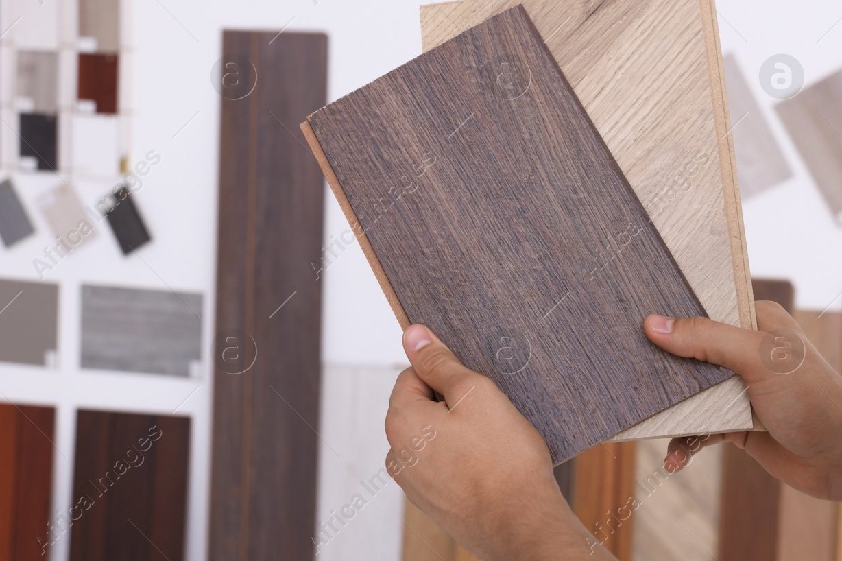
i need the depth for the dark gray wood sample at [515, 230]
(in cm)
49.1 cm.
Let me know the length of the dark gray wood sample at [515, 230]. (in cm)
27.2 cm.
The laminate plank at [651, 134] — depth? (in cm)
48.5 cm.
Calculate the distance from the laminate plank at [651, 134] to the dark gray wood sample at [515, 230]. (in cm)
10.4 cm.
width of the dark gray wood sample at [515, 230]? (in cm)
16.3 cm.
